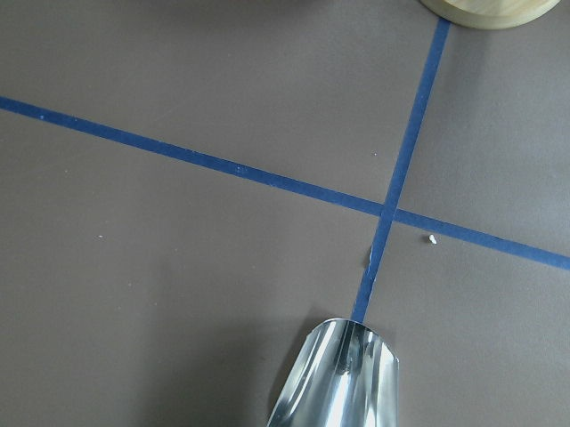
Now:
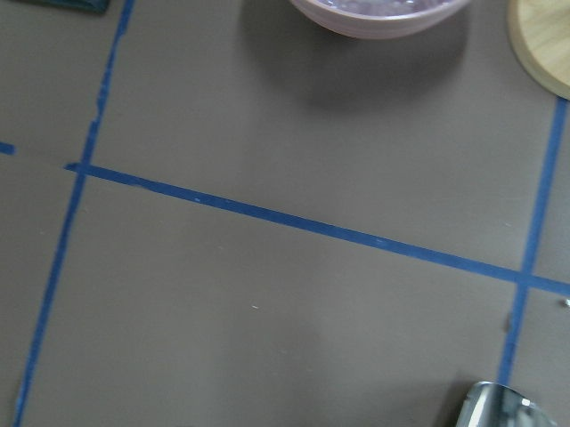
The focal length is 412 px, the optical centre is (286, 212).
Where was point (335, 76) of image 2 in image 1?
out of view
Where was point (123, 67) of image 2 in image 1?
out of view
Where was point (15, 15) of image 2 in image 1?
out of view
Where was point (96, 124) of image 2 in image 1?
out of view
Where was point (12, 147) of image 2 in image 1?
out of view
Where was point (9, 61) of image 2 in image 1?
out of view
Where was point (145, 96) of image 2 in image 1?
out of view
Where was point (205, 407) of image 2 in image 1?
out of view
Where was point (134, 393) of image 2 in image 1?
out of view
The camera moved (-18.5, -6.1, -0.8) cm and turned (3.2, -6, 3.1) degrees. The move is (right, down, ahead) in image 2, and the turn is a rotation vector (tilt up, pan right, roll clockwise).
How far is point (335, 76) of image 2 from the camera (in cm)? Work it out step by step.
Same point in image 1: out of view, so can't triangulate
Estimated depth ≈ 37.1 cm
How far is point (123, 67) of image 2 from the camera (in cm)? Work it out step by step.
Same point in image 1: out of view, so can't triangulate
Estimated depth ≈ 39.8 cm
